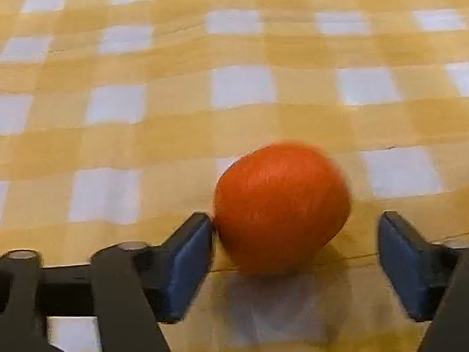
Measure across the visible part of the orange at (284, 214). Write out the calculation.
Real size ≈ 4.0 cm
Endpoints: (253, 152), (308, 261)
Apparent size = √((308 - 253)² + (261 - 152)²) = 122 px
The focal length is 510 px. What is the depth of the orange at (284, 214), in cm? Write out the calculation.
Distance = focal length · real size / apparent size = 510 · 4.0 / 122 = 16.7 cm
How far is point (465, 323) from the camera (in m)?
0.077
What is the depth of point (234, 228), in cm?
15.6
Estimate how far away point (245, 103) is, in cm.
23.9
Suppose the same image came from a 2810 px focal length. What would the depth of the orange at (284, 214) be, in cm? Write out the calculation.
Distance = focal length · real size / apparent size = 2810 · 4.0 / 122 = 92.1 cm
